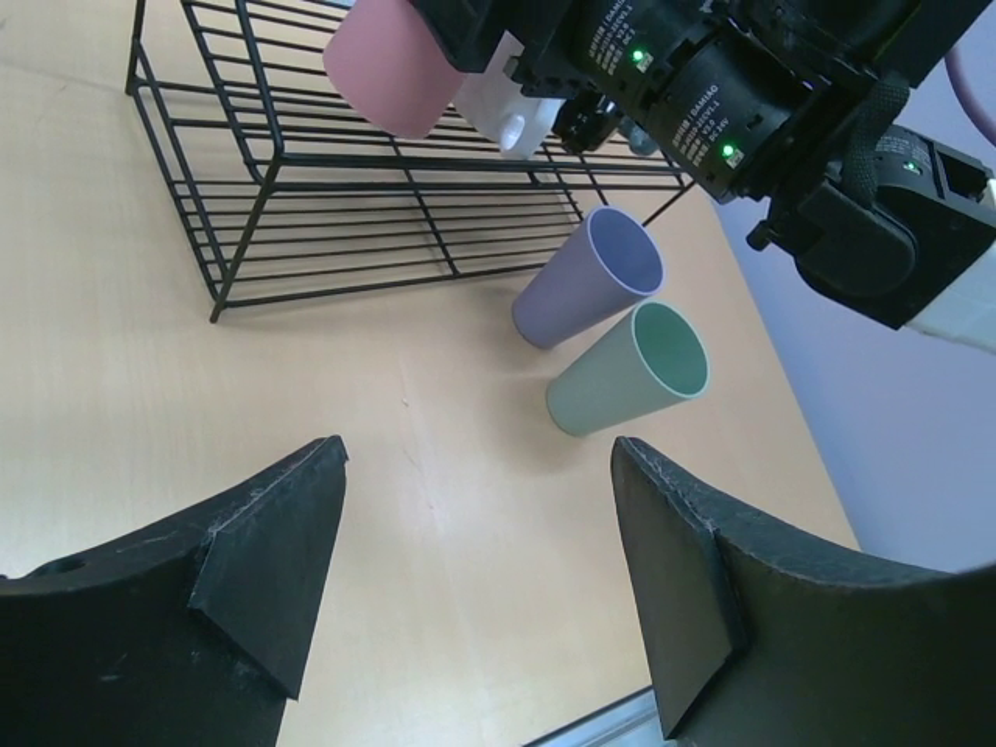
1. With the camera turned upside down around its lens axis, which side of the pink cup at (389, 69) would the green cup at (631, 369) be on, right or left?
left
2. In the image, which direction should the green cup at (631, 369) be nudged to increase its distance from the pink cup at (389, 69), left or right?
right
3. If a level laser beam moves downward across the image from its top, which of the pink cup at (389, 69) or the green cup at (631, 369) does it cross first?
the pink cup
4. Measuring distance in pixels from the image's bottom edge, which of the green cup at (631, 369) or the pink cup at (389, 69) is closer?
the green cup
